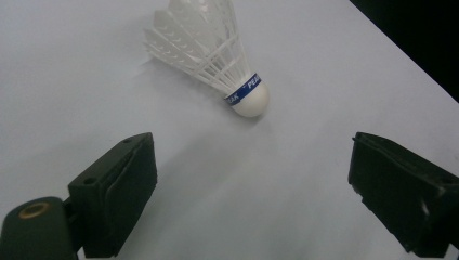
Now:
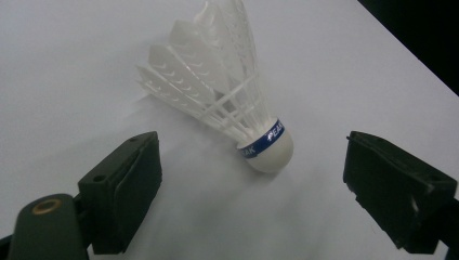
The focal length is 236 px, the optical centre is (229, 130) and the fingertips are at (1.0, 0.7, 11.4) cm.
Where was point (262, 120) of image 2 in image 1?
[243, 72]
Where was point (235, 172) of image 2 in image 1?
[224, 120]
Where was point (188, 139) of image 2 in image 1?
[185, 94]
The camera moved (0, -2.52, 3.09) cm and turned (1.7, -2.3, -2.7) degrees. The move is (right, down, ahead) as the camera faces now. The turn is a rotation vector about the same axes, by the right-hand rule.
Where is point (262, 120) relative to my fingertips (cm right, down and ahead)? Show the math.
In image 1: (243, 72)
Lens distortion: small
With the camera's turn undone = (243, 72) rotated by (-1.7, 2.3, 2.7) degrees = (255, 80)
Shift in y = 80 - 120 = -40 px
Pixels from centre = 80 - 130 = -50 px
Depth = (focal length * move down - pixels from centre * move ahead) / shift = (236 * (-2.52) - (-50) * 3.09) / (-40) = (-594.72 - (-154.5)) / (-40) = -440.22 / (-40) = 11.0 cm
Right of the camera = (x - centre x) * depth / focal length = (262 - 229) * 11.0 / 236 = 1.5 cm
Down from the camera = (y - centre y) * depth / focal length = (120 - 130) * 11.0 / 236 = -0.5 cm
Offset = (right, down, depth) - fingertips = (1.5, -0.5, 11.0) - (1.0, 0.7, 11.4) = (0.5, -1.2, -0.4) cm
Is that point where the fingertips would close? maybe
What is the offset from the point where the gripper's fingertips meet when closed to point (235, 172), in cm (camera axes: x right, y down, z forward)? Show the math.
In image 1: (224, 120)
Lens distortion: small
With the camera's turn undone = (224, 120) rotated by (-1.7, 2.3, 2.7) degrees = (234, 127)
Shift in y = 127 - 172 = -45 px
Pixels from centre = 127 - 130 = -3 px
Depth = (focal length * move down - pixels from centre * move ahead) / shift = (236 * (-2.52) - (-3) * 3.09) / (-45) = (-594.72 - (-9.27)) / (-45) = -585.45 / (-45) = 13.0 cm
Right of the camera = (x - centre x) * depth / focal length = (235 - 229) * 13.0 / 236 = 0.3 cm
Down from the camera = (y - centre y) * depth / focal length = (172 - 130) * 13.0 / 236 = 2.3 cm
Offset = (right, down, depth) - fingertips = (0.3, 2.3, 13.0) - (1.0, 0.7, 11.4) = (-0.7, 1.6, 1.6) cm
Is that point where the fingertips would close? no
